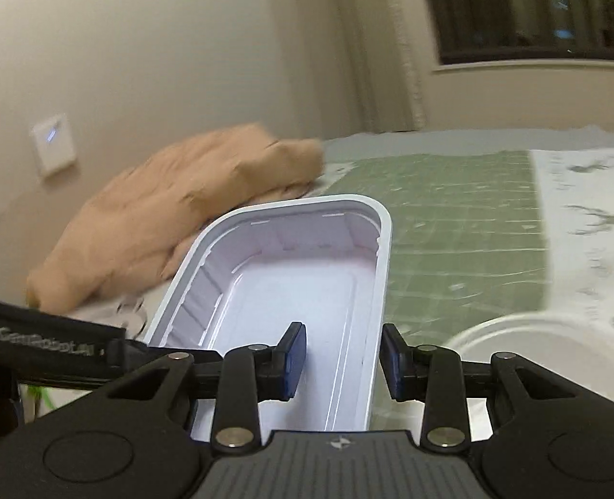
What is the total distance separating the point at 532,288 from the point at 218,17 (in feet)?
5.083

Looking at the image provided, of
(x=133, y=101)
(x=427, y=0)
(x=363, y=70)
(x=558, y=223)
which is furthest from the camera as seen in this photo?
(x=363, y=70)

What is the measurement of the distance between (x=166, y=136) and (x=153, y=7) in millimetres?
532

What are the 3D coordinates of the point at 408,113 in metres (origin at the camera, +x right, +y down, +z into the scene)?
(0.614, -0.846, 2.051)

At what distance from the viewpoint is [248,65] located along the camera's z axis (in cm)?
147.2

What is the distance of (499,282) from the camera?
0.417 meters

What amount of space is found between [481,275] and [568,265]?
0.122 meters

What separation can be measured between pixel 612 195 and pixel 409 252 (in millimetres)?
451

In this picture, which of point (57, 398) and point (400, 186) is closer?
point (57, 398)

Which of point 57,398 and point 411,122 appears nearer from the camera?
point 57,398

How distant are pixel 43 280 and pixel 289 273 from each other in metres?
0.770

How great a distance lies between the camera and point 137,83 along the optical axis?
3.574 feet

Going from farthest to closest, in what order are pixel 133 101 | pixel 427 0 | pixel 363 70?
pixel 363 70, pixel 427 0, pixel 133 101

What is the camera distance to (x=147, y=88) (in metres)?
1.127

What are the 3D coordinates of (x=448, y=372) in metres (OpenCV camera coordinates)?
(0.034, 0.030, 0.080)

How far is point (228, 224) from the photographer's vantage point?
0.194 meters

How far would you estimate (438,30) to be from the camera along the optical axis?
1806 millimetres

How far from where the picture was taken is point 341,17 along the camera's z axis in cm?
195.6

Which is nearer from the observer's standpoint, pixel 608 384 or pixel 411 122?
pixel 608 384

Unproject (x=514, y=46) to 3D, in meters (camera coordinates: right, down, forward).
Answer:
(1.168, -1.184, 1.581)

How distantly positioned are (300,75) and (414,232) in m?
1.491

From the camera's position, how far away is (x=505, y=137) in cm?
100.0

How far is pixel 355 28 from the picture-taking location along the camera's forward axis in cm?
195.4
